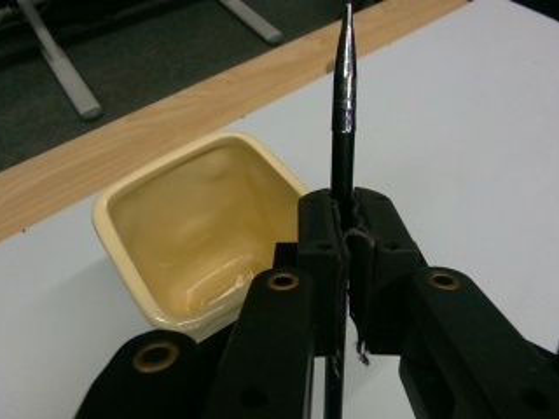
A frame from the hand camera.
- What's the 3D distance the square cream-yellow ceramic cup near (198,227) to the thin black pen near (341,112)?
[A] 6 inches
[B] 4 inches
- A
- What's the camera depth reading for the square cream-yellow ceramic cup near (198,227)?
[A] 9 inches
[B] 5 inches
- A
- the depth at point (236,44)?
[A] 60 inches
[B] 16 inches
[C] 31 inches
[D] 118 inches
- A
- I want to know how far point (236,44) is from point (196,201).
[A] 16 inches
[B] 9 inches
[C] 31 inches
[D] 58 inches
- D
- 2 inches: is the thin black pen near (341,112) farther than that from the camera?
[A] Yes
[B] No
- A
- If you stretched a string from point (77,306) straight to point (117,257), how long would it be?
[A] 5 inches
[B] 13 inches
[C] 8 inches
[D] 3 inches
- A
